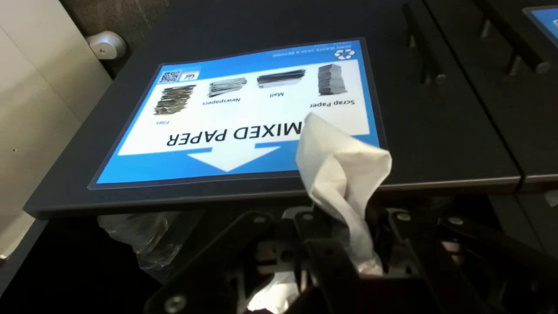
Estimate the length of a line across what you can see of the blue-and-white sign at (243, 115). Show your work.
Physical size ≈ 27.8 cm
Edges: (125, 132), (371, 98)
Size in the image = √((371 − 125)² + (132 − 98)²) = 248 px
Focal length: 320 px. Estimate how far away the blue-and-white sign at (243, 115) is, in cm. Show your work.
Depth = focal length × physical size ÷ size in the image = 320 × 27.8 ÷ 248 = 35.9 cm
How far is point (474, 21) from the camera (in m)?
0.390
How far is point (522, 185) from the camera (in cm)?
24.1
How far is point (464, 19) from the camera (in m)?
0.397
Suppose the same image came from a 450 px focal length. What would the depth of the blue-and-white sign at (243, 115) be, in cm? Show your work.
Depth = focal length × physical size ÷ size in the image = 450 × 27.8 ÷ 248 = 50.4 cm
